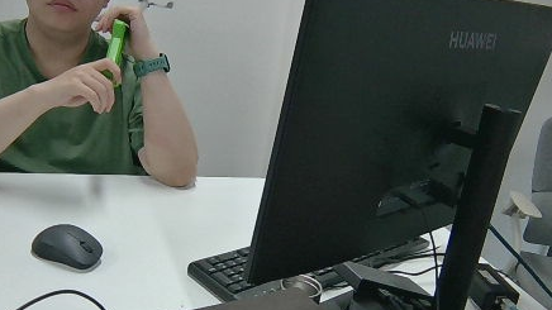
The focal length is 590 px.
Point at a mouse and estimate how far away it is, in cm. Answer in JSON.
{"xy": [65, 244], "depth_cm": 84.7}
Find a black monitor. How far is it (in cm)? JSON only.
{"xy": [414, 80], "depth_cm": 62.7}
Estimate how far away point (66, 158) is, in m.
1.185
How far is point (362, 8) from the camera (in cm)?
53.2
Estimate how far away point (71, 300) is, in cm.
77.2
